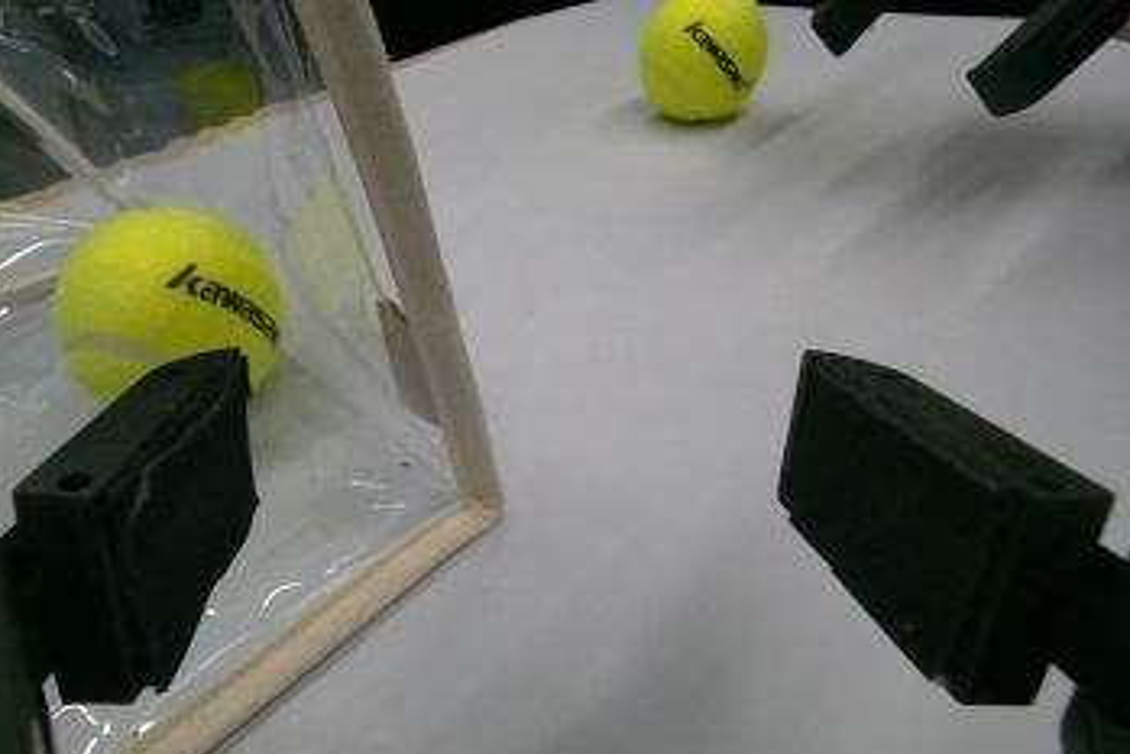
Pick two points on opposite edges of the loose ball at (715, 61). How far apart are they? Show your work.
Real span: about 6.3 cm
Endpoints: (639, 61), (765, 61)
Apparent span = 765 - 639 = 126 px
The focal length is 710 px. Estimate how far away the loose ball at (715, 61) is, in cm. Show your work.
Distance from the camera = focal length * real span / apparent span = 710 * 6.3 / 126 = 35.5 cm
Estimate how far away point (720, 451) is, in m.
0.197
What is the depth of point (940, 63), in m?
0.432
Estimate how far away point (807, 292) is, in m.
0.254
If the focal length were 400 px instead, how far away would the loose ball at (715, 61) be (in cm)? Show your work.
Distance from the camera = focal length * real span / apparent span = 400 * 6.3 / 126 = 20.0 cm
